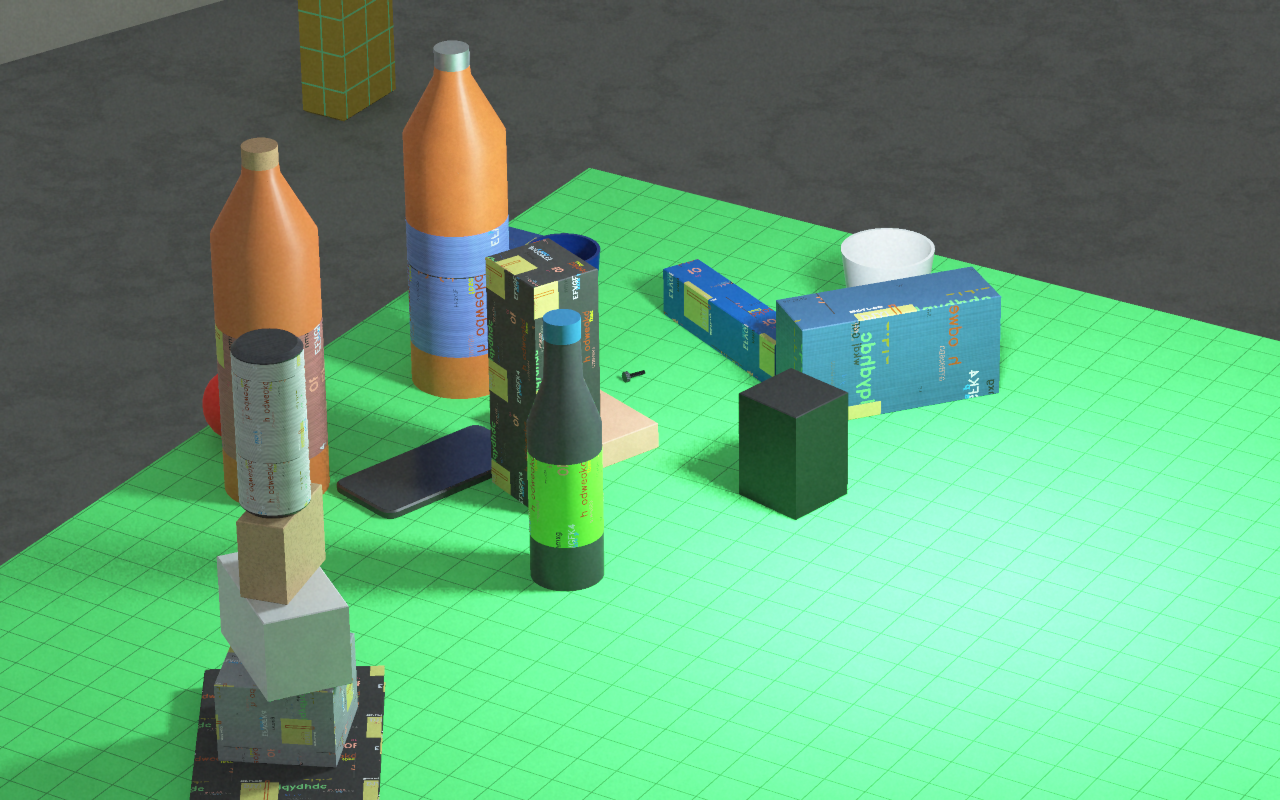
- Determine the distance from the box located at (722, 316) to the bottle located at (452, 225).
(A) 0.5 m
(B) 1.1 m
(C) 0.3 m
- C
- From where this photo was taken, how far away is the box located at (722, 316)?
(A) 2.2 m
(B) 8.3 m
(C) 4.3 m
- C
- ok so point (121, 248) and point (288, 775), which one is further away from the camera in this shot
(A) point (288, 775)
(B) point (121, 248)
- B
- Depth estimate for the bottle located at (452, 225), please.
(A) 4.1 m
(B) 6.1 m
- A
